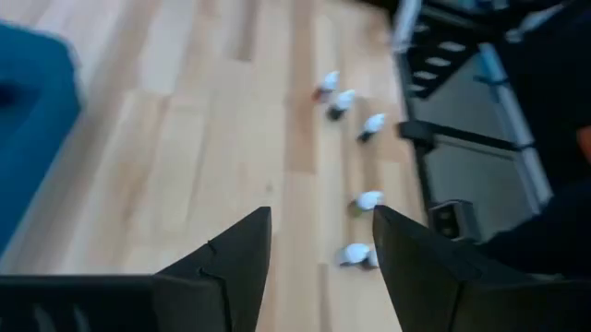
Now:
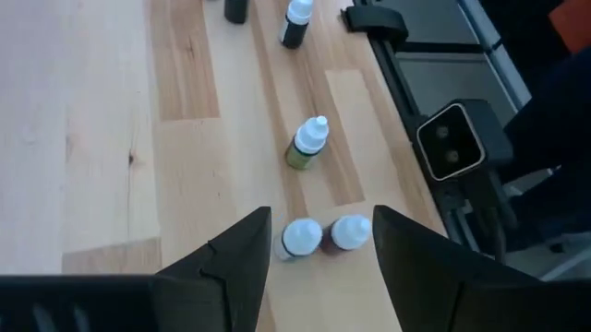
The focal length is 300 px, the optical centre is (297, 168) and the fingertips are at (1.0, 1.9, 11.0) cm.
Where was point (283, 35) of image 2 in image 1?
[359, 134]
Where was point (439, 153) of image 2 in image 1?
[440, 227]
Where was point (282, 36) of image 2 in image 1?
[358, 134]
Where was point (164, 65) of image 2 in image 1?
[291, 139]
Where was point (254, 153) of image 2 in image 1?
[331, 201]
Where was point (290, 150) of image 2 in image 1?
[352, 205]
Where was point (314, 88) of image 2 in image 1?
[371, 170]
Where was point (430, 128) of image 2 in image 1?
[436, 212]
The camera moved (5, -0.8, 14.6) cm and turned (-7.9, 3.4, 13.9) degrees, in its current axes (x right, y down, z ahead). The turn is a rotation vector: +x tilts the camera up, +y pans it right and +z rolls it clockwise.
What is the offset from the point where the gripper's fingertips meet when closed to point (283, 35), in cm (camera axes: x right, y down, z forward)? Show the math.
In image 1: (359, 134)
Lens distortion: small
With the camera's turn undone = (359, 134) rotated by (7.9, -3.4, -13.9) degrees = (327, 80)
Parallax in y = 80 - 35 = 45 px
Pixels from centre = 80 - 168 = -88 px
Depth = (focal length * move down - pixels from centre * move ahead) / parallax = (300 * (-0.8) - (-88) * 14.6) / 45 = (-240 - (-1284.8)) / 45 = 1044.8 / 45 = 23.2 cm
Right of the camera = (x - centre x) * depth / focal length = (283 - 297) * 23.2 / 300 = -1.1 cm
Down from the camera = (y - centre y) * depth / focal length = (35 - 168) * 23.2 / 300 = -10.3 cm
From the fingertips = (right, down, depth) - fingertips = (-1.1, -10.3, 23.2) - (1.0, 1.9, 11.0) = (-2.1, -12.2, 12.2) cm
Would the fingertips close on that exact spot? no
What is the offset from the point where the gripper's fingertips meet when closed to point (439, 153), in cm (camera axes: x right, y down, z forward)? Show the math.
In image 1: (440, 227)
Lens distortion: small, but the shift is too small to rely on once the turn is undone
Depth: about 20.9 cm
Right of the camera = (x - centre x) * depth / focal length = (439 - 297) * 20.9 / 300 = 9.9 cm
Down from the camera = (y - centre y) * depth / focal length = (153 - 168) * 20.9 / 300 = -1.0 cm
From the fingertips = (right, down, depth) - fingertips = (9.9, -1.0, 20.9) - (1.0, 1.9, 11.0) = (8.9, -2.9, 9.9) cm
Would the fingertips close on that exact spot? no
